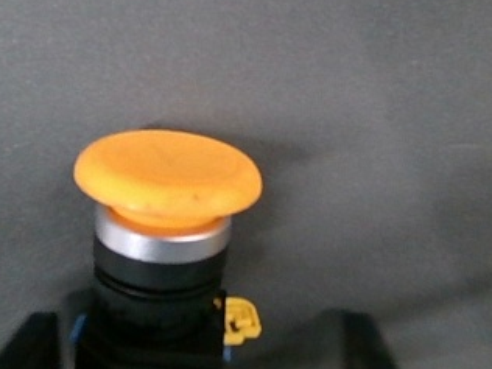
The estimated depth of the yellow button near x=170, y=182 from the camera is 4.8 inches.
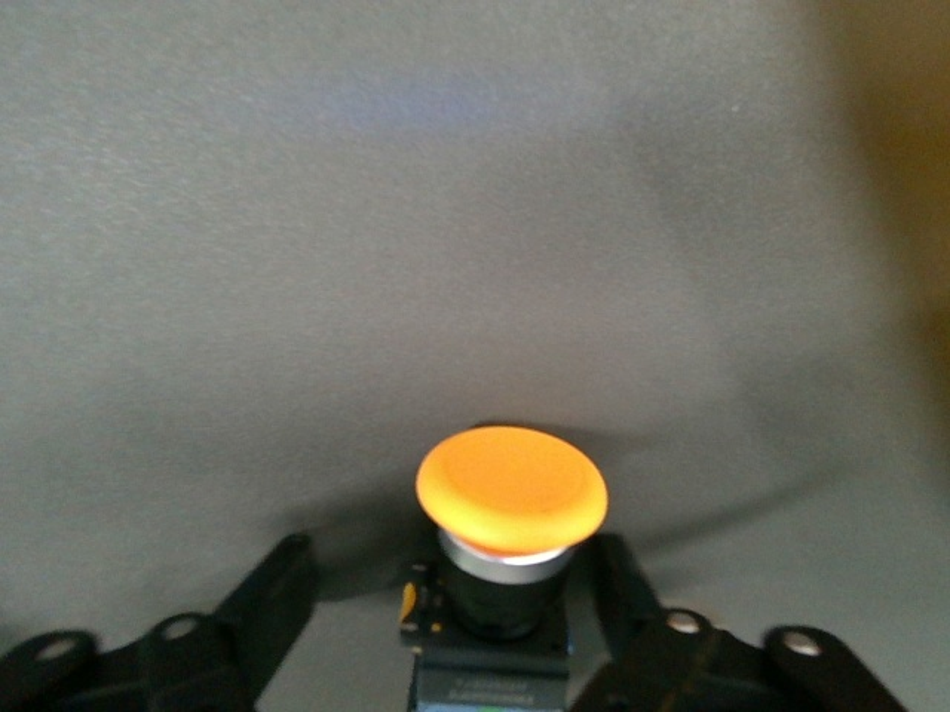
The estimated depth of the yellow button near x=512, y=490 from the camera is 4.7 inches.
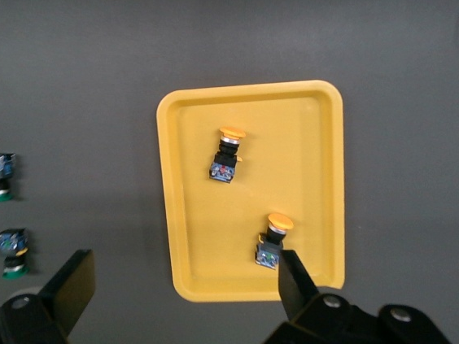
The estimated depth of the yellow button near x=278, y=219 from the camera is 18.8 inches.
